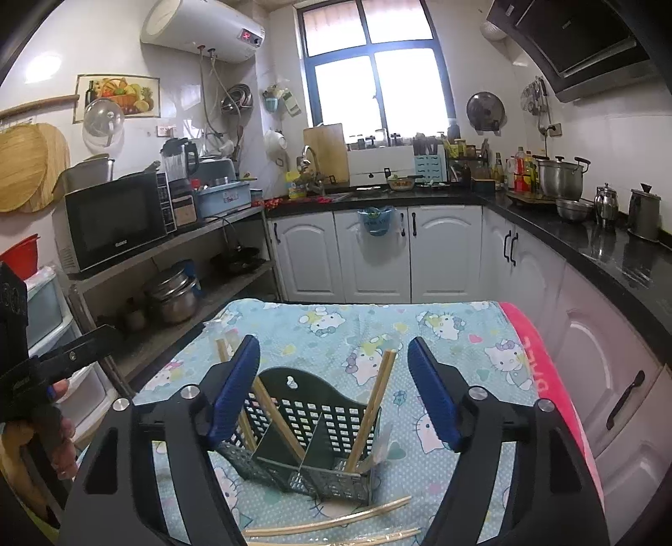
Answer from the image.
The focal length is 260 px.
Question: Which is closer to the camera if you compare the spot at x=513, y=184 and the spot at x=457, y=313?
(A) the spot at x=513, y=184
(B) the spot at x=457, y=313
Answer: B

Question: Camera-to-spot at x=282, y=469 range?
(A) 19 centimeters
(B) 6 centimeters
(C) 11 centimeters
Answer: A

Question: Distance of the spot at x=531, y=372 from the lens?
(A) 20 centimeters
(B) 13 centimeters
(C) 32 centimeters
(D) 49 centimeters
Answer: C

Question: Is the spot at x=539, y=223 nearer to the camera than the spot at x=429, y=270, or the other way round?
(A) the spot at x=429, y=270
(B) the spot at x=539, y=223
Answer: B

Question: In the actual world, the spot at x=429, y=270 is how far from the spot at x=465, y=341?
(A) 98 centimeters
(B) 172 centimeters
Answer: A

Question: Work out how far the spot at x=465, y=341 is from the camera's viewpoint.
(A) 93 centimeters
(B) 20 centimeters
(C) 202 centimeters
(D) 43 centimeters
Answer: D

